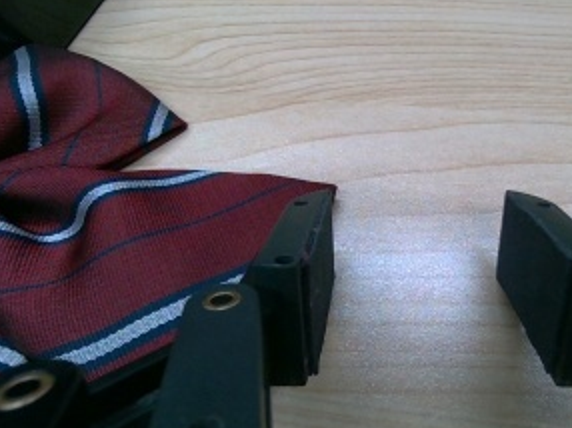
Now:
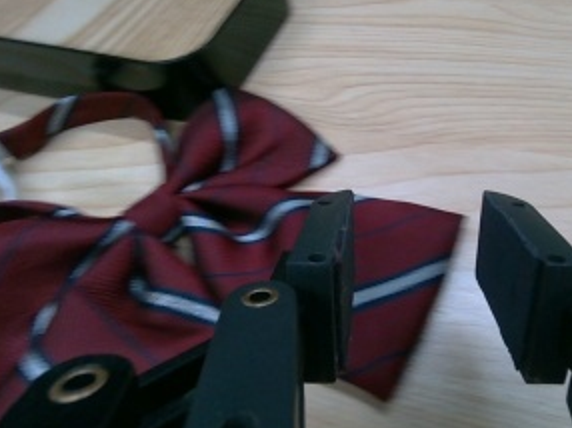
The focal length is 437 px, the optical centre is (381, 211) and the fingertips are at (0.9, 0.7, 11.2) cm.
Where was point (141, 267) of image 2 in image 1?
out of view
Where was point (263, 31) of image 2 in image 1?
out of view
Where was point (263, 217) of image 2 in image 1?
[74, 207]
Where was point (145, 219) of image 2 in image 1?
out of view
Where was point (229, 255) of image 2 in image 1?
[21, 262]
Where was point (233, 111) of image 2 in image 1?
[32, 74]
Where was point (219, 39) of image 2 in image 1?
out of view
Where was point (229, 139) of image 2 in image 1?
[33, 110]
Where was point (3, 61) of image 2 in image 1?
out of view
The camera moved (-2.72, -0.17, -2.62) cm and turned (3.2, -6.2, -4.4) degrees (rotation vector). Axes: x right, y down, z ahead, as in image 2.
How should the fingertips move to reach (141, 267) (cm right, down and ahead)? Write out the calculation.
Same point in image 1: out of view, so can't triangulate
Estimated depth ≈ 13.3 cm
Right of the camera = (x - centre x) · depth / focal length = (141 - 381) · 13.3 / 437 = -7.3 cm
Down from the camera = (y - centre y) · depth / focal length = (267 - 211) · 13.3 / 437 = 1.7 cm
Offset = (right, down, depth) - fingertips = (-7.3, 1.7, 13.3) - (0.9, 0.7, 11.2) = (-8.2, 1.0, 2.1) cm
Would closing now pinch that exact spot? no
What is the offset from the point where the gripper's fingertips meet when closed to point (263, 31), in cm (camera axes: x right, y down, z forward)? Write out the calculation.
Same point in image 1: out of view, so can't triangulate
Estimated depth ≈ 19.8 cm
Right of the camera ≈ -5.4 cm
Down from the camera ≈ -8.3 cm
Offset = (right, down, depth) - fingertips = (-5.4, -8.3, 19.8) - (0.9, 0.7, 11.2) = (-6.3, -9.0, 8.6) cm
Would closing now pinch that exact spot? no
